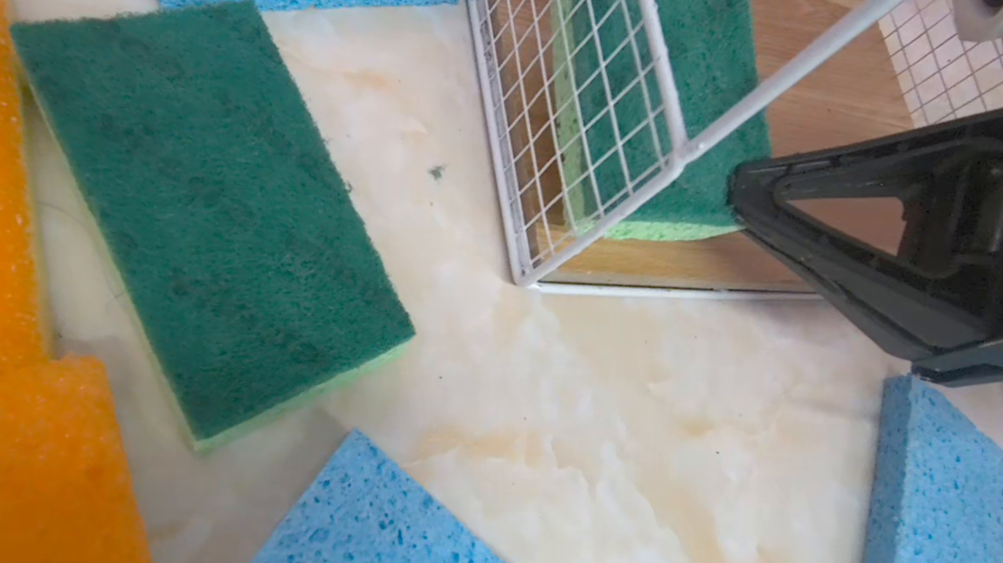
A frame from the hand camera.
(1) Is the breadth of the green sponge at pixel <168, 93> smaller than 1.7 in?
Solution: No
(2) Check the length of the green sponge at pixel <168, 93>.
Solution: 11.7 cm
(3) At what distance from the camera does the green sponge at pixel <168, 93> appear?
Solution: 17.0 cm
